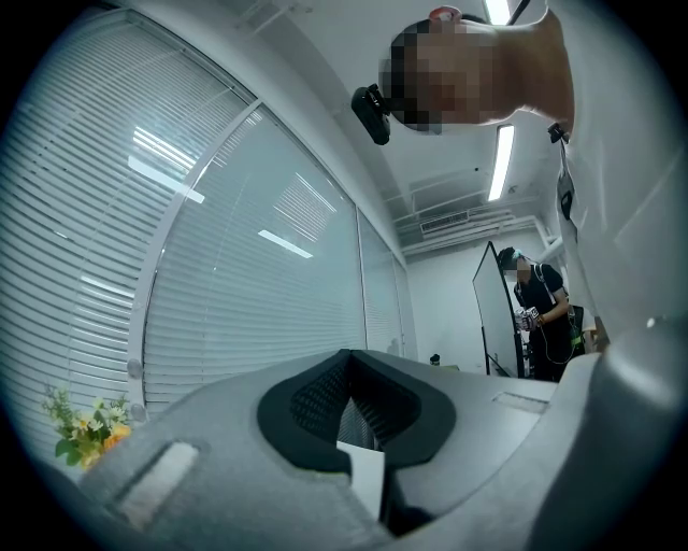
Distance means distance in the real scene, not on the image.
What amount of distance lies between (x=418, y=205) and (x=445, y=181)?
67.8 cm

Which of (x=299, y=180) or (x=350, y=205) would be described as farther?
(x=350, y=205)

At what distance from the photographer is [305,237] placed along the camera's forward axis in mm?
769

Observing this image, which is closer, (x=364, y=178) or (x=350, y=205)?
(x=350, y=205)

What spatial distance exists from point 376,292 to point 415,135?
6.688 ft

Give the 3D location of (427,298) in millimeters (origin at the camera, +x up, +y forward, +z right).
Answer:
(-483, 2934, 1600)

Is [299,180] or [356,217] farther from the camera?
[356,217]

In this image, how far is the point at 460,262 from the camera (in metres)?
2.89

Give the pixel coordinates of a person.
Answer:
(544, 312)

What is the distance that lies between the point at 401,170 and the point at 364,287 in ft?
6.60

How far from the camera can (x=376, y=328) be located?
1250 millimetres

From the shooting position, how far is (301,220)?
768 mm

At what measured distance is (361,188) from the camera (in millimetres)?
1750

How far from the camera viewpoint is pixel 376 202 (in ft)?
7.22

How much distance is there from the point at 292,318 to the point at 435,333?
291.8cm

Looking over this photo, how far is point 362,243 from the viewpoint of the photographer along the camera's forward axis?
4.559 feet

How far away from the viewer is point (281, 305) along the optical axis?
0.57 meters

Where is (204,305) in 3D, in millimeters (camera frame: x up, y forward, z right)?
(-82, 345, -368)
